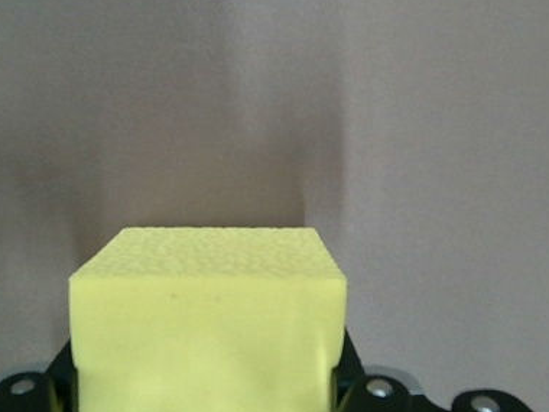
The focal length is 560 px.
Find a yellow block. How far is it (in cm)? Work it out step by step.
Location: (208, 328)
Edges: (74, 358), (337, 358)
Span in pixels = 337 − 74 = 263 px
Real span ≈ 5.8 cm
Depth = focal length × real span / span in pixels = 560 × 5.8 / 263 = 12.3 cm
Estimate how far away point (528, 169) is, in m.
0.194
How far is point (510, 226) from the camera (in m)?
0.195
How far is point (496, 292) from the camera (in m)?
0.198
